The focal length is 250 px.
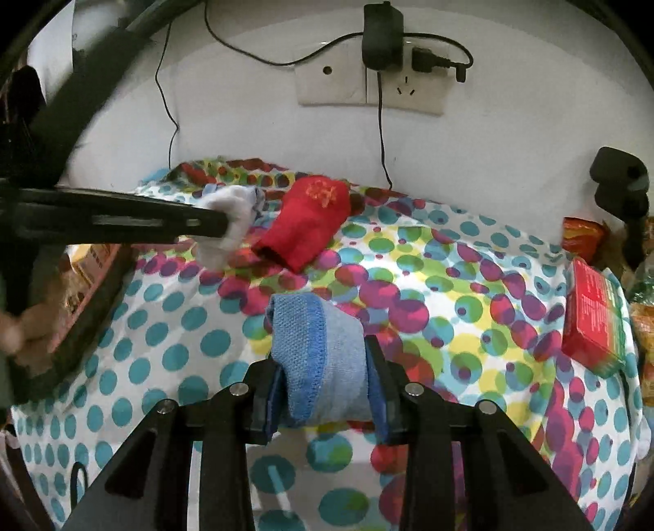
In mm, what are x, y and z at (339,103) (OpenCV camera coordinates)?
(15, -200, 242)

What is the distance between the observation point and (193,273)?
0.22 meters

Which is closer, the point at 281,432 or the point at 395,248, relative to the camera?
the point at 281,432

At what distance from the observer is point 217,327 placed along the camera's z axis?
0.582 ft

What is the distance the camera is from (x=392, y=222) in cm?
24.9

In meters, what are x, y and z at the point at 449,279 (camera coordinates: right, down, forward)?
(0.106, 0.002, 0.198)

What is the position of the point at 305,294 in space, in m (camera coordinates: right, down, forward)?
(-0.009, 0.008, 0.107)

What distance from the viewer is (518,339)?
0.15 meters

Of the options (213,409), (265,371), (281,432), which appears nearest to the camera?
(213,409)

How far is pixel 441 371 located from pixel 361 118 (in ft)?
0.88

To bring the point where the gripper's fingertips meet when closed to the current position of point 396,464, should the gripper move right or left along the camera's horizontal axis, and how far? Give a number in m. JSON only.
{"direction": "right", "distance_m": 0.037}

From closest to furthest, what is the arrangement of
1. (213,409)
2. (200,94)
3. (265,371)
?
1. (213,409)
2. (265,371)
3. (200,94)

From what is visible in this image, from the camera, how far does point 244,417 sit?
0.222 feet

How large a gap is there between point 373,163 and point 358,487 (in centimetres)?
31.3

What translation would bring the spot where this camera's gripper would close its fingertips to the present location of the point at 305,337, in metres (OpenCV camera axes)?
(-0.009, -0.014, -0.037)

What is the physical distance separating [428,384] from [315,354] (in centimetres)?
9.2

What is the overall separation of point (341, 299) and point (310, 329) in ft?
0.33

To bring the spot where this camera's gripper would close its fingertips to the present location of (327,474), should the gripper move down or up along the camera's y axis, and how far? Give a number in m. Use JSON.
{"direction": "down", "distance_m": 0.070}

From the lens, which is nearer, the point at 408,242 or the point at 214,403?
the point at 214,403

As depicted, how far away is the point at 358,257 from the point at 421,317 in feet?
0.26

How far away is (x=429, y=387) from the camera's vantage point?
13.6 cm

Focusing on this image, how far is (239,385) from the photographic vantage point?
7.8 centimetres

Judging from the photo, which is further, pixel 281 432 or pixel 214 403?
pixel 281 432

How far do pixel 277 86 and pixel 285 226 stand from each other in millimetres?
203

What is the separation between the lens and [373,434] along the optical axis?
0.391ft

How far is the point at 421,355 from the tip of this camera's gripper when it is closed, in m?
0.07

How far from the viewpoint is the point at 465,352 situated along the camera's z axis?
0.492 feet
